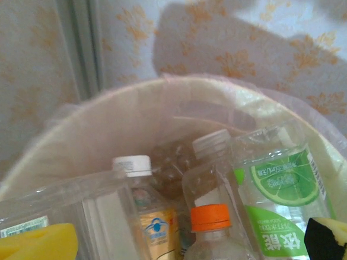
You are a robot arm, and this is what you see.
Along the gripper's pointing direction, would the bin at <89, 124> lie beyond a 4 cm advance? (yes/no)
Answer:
Yes.
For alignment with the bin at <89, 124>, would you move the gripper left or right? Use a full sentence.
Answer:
The bin at <89, 124> lies to the gripper's left.
